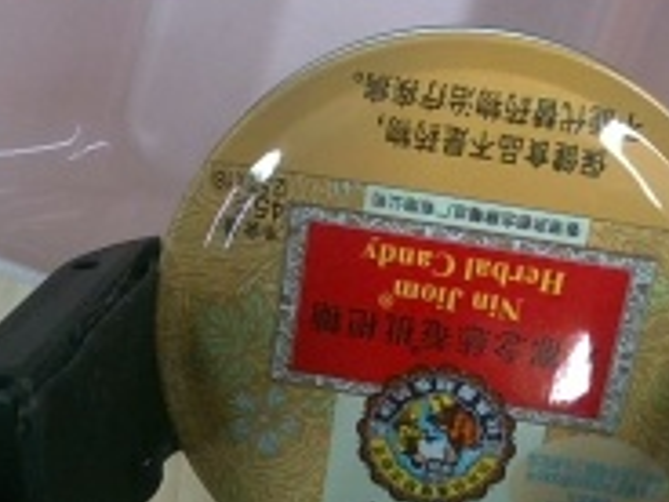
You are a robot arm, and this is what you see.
In this picture, how far from the camera is pixel (430, 369)? Measure in inches. Roughly is fine. Number only.
3
In this picture, how far from the camera is pixel (238, 183)? Measure in inches. Roughly is fine. Number only.
3
In this picture, how far from the camera is pixel (172, 187)? Measure in inches. Roughly is fine. Number only.
11
In this picture, how far from the camera is pixel (321, 263)? Measure in inches. Roughly is fine. Number only.
3
In this picture, how far from the camera is pixel (205, 369)? Measure in inches. Roughly is fine. Number only.
4
In this picture, how far from the camera is pixel (598, 52)? Measure in inches. Roughly is fine. Number only.
10
Is the separation between pixel (565, 220) and the camera under 1.8 inches? (Y/N)
N
